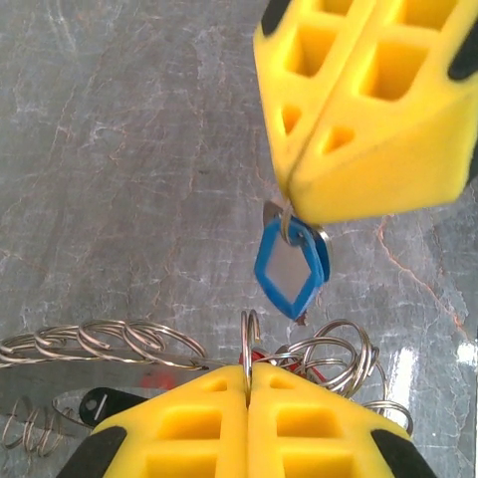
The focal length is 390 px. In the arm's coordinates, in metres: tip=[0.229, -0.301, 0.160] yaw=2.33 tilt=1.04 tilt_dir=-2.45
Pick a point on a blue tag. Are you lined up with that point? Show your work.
Blue tag: at (291, 267)
Going straight down, the gripper lands at: (220, 448)
Error right in the picture ≈ 0.011 m
Error up in the picture ≈ 0.027 m
Picture right, in the arm's axes = (cos(yaw), sin(yaw)) = (cos(2.33), sin(2.33)) = (-0.688, 0.725)
Picture up, in the arm's axes = (-sin(yaw), cos(yaw)) = (-0.725, -0.688)
Move = error right × picture right + error up × picture up = 0.011 × (-0.688, 0.725) + 0.027 × (-0.725, -0.688) = (-0.027, -0.011) m
Goal = tip + move = (0.229, -0.301) + (-0.027, -0.011) = (0.202, -0.312) m
Distance to move = √((-0.027)² + (-0.011)²) = 0.029 m
Lined up (within 0.02 m)? 0.029 ≥ 0.02, so no
